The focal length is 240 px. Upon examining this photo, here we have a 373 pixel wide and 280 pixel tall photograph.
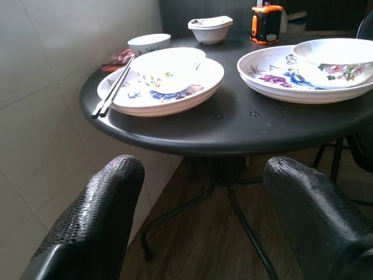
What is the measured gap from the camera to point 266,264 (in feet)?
2.18

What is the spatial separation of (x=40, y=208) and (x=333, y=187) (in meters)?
0.64

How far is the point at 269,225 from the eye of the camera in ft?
3.11

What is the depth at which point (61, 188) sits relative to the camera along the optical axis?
0.60m

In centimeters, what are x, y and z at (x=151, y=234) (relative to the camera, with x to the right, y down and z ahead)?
(-15.5, 38.8, 97.2)

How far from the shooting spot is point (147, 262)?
88.6cm

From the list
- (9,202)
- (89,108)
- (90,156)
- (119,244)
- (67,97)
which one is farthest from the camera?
(90,156)

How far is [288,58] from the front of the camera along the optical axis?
471 millimetres

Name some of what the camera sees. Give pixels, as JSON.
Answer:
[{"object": "white bowl", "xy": [168, 68]}]

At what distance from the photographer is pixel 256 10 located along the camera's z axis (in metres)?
0.64

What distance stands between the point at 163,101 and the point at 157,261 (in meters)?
0.71

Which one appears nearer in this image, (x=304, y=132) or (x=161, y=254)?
(x=304, y=132)

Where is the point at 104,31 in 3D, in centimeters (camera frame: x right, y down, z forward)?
(-23.5, -29.9, 65.3)

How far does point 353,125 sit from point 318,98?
0.05m

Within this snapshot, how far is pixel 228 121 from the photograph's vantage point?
13.21 inches

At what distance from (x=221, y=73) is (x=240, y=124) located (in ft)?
0.37

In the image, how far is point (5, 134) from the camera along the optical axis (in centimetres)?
45.6

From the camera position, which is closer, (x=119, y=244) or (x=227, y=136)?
(x=119, y=244)
